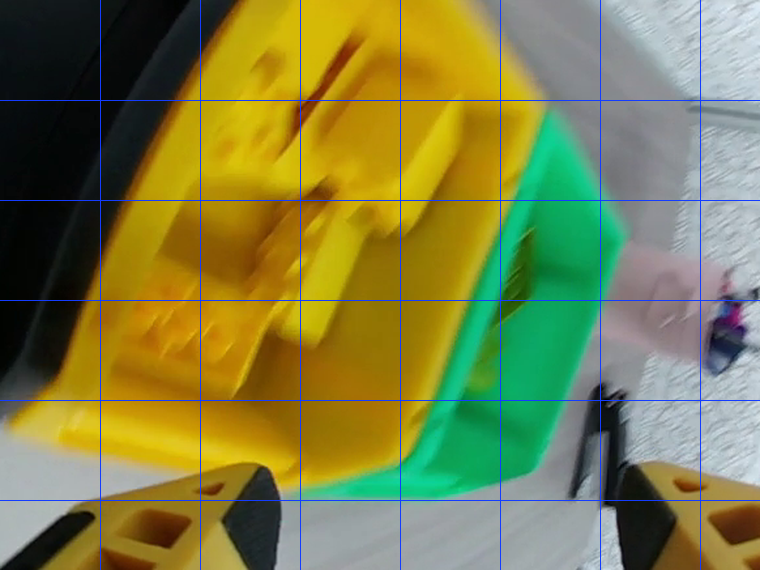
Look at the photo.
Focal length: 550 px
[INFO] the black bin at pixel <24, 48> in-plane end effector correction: 126 mm to the left and 79 mm up.
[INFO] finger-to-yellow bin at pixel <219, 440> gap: 105 mm.
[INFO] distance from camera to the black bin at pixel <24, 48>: 122 mm.
